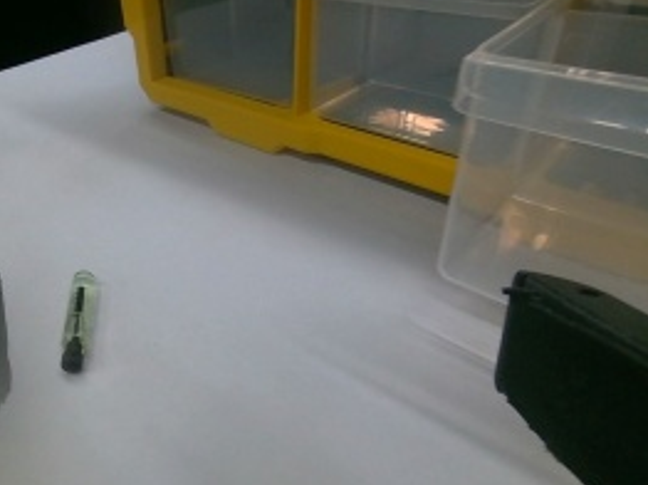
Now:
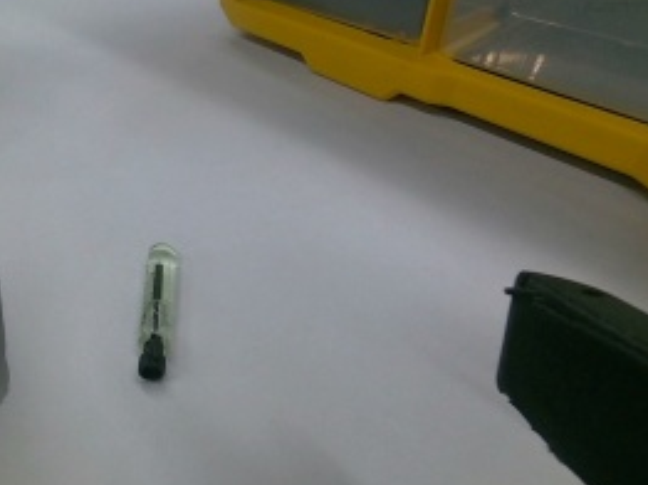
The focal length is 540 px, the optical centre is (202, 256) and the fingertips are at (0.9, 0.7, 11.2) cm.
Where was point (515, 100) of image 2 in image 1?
[370, 146]
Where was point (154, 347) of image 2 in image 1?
[74, 347]
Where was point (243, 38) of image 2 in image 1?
[161, 110]
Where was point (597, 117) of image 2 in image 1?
[428, 156]
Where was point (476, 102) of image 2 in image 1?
[341, 150]
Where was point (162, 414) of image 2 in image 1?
[81, 398]
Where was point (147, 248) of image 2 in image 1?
[71, 276]
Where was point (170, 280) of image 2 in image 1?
[90, 298]
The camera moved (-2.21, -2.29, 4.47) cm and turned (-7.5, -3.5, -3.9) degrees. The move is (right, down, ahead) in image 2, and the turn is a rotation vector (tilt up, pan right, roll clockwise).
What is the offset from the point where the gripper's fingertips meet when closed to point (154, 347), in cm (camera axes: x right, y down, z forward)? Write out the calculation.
In image 1: (74, 347)
Lens distortion: small
Corrected for the turn = (74, 347) rotated by (7.5, 3.5, 3.9) degrees = (106, 267)
Shift in y = 267 - 347 = -80 px
Pixels from centre = 267 - 256 = 11 px
Depth = (focal length × move down - pixels from centre × move ahead) / shift = (540 × (-2.29) - 11 × 4.47) / (-80) = (-1236.6 - 49.17) / (-80) = -1285.77 / (-80) = 16.1 cm
Right of the camera = (x - centre x) × depth / focal length = (154 - 202) × 16.1 / 540 = -1.4 cm
Down from the camera = (y - centre y) × depth / focal length = (347 - 256) × 16.1 / 540 = 2.7 cm
Offset = (right, down, depth) - fingertips = (-1.4, 2.7, 16.1) - (0.9, 0.7, 11.2) = (-2.3, 2.0, 4.9) cm
If I closed now, would that point be between the fingertips? no
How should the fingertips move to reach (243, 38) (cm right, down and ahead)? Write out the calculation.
In image 1: (161, 110)
Lens distortion: small
Corrected for the turn = (161, 110) rotated by (7.5, 3.5, 3.9) degrees = (206, 30)
Shift in x = 206 - 243 = -37 px
Pixels from centre = 206 - 202 = 4 px
Depth = (focal length × move right - pixels from centre × move ahead) / shift = (540 × (-2.21) - 4 × 4.47) / (-37) = (-1193.4 - 17.88) / (-37) = -1211.28 / (-37) = 32.7 cm
Right of the camera = (x - centre x) × depth / focal length = (243 - 202) × 32.7 / 540 = 2.5 cm
Down from the camera = (y - centre y) × depth / focal length = (38 - 256) × 32.7 / 540 = -13.2 cm
Offset = (right, down, depth) - fingertips = (2.5, -13.2, 32.7) - (0.9, 0.7, 11.2) = (1.6, -13.9, 21.5) cm
If I closed now, would that point be between the fingertips? no
